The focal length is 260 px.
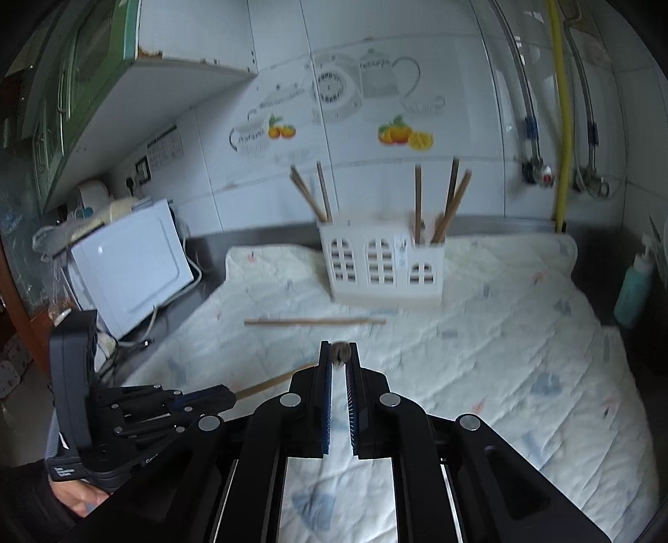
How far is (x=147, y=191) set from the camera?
2.241 ft

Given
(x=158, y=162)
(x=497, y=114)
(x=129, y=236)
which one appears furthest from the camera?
(x=158, y=162)

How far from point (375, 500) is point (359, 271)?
1.042ft

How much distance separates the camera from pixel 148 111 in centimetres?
38.6

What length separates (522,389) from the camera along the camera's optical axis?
21.5 centimetres

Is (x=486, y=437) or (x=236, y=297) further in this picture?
(x=236, y=297)

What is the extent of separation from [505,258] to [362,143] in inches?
13.44

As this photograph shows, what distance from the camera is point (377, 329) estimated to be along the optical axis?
1.225ft

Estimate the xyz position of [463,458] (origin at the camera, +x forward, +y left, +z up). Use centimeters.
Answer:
(5.0, -3.5, -4.9)

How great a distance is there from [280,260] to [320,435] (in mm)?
530

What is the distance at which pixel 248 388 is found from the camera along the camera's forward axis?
11.78 inches

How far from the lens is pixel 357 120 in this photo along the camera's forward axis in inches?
16.77

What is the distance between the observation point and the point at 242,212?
60.2 centimetres

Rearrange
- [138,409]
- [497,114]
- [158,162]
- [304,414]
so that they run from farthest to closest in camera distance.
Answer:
[158,162]
[497,114]
[138,409]
[304,414]

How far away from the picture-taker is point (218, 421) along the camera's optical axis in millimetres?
64

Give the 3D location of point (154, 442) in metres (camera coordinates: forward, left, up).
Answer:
(0.112, 0.118, -0.110)

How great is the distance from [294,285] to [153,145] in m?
0.635

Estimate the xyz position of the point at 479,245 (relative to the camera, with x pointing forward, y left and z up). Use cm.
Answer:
(42.0, -26.3, 5.0)

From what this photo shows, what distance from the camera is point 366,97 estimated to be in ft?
1.311

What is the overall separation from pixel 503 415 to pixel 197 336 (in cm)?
48.3

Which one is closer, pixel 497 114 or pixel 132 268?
pixel 497 114

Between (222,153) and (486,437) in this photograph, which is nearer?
(486,437)

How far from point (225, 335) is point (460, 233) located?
1.495ft
